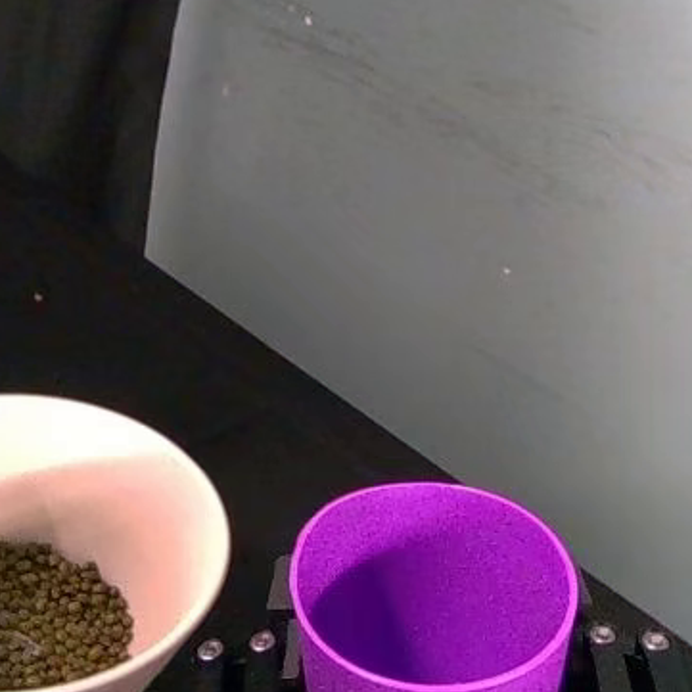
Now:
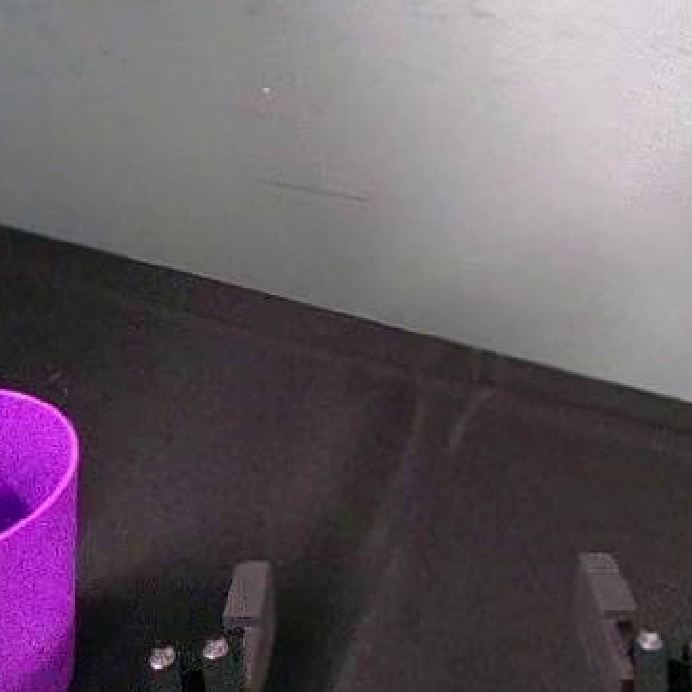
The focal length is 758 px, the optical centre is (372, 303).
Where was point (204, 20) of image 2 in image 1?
[473, 193]
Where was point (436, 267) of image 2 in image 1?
[607, 484]
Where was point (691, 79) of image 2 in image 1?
out of view
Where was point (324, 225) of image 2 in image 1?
[513, 406]
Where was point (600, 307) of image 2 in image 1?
out of view
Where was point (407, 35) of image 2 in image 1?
[660, 275]
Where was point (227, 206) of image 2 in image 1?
[427, 353]
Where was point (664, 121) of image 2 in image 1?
out of view
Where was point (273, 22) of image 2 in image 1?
[536, 218]
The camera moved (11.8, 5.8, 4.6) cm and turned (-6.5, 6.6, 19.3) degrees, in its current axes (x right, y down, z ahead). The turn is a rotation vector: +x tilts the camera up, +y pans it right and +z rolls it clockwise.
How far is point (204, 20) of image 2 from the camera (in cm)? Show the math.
Same point in image 1: (473, 193)
Lens distortion: small
Without the rotation = (473, 193) rotated by (6.5, -6.6, -19.3) degrees = (331, 92)
Parallax in x = 331 - 204 = 127 px
Pixels from centre = 331 - 372 = -41 px
Depth = (focal length * move right - pixels from centre * move ahead) / parallax = (758 * 11.8 - (-41) * 4.6) / 127 = (8944.4 - (-188.6)) / 127 = 9133 / 127 = 71.9 cm
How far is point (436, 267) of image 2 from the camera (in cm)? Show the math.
Same point in image 1: (607, 484)
Lens distortion: small
Without the rotation = (607, 484) rotated by (6.5, -6.6, -19.3) degrees = (543, 323)
Parallax in x = 543 - 436 = 107 px
Pixels from centre = 543 - 372 = 171 px
Depth = (focal length * move right - pixels from centre * move ahead) / parallax = (758 * 11.8 - 171 * 4.6) / 107 = (8944.4 - 786.6) / 107 = 8157.8 / 107 = 76.2 cm
